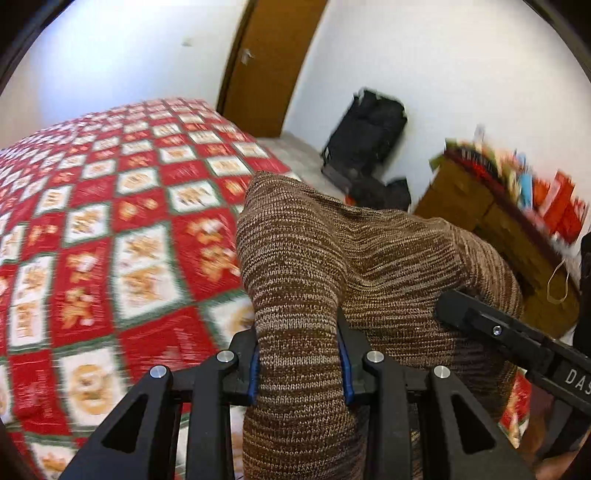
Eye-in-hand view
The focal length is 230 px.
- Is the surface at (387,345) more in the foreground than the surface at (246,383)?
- no
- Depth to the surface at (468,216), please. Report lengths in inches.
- 35.5 in
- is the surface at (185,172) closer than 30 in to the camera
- yes
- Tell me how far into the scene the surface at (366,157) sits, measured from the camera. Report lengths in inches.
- 62.6 in
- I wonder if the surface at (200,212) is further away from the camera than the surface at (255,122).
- no
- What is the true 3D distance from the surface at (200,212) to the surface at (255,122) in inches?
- 85.7 in
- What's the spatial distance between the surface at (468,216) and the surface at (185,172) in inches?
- 47.3 in
